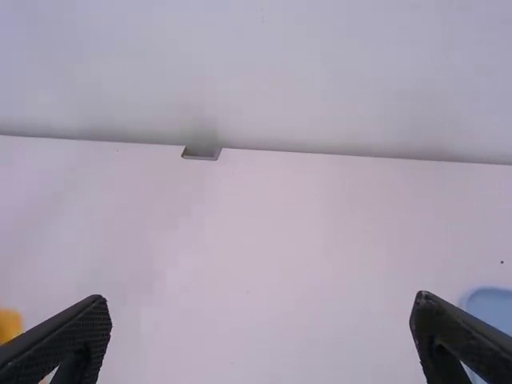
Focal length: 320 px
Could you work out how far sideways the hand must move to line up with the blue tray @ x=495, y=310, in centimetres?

right: 24.2

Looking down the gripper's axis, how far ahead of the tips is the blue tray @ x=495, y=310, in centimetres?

16.4

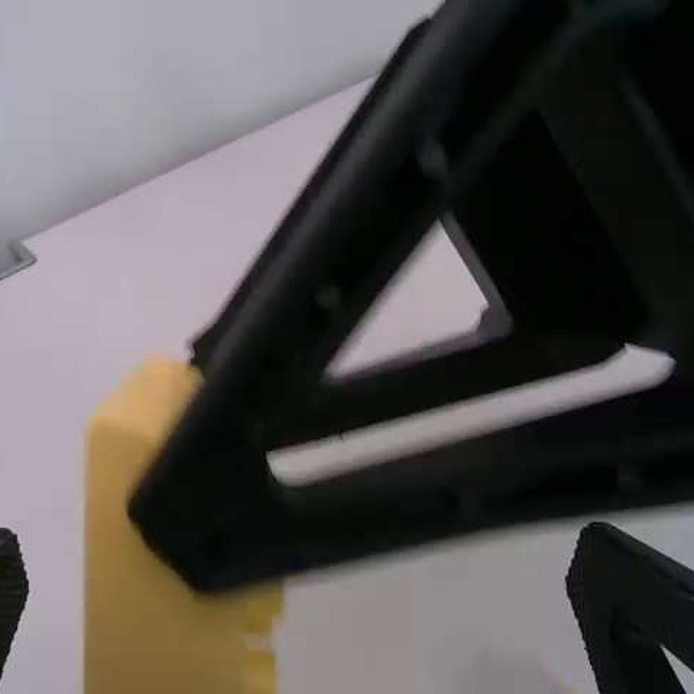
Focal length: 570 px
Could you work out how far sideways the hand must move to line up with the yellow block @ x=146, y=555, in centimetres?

left: 1.7

